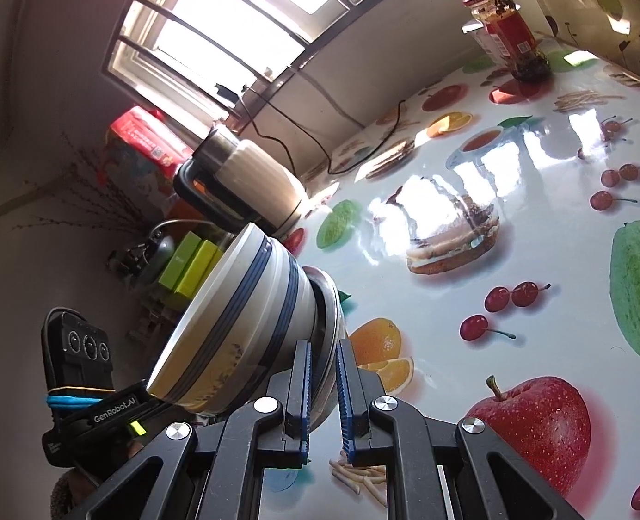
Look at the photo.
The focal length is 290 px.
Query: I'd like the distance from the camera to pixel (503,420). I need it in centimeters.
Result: Roughly 11.4 cm from the viewpoint.
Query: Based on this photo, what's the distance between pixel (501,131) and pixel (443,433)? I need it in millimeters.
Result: They're about 310 mm apart.
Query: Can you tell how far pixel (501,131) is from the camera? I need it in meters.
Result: It's roughly 0.243 m from the lens.
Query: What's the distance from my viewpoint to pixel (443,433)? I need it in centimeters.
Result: It's about 6.4 cm away.
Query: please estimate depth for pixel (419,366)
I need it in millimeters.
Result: It's about 181 mm away.
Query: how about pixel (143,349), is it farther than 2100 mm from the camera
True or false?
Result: False.
